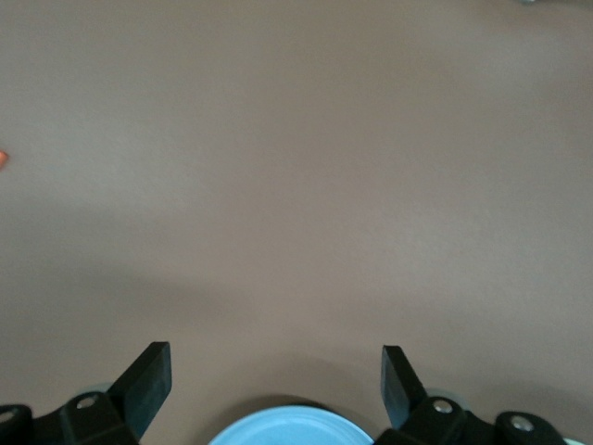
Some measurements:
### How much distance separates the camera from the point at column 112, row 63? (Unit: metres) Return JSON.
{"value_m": 0.342}

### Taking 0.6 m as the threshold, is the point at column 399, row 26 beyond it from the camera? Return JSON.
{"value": false}

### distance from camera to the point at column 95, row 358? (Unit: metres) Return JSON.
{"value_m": 0.332}

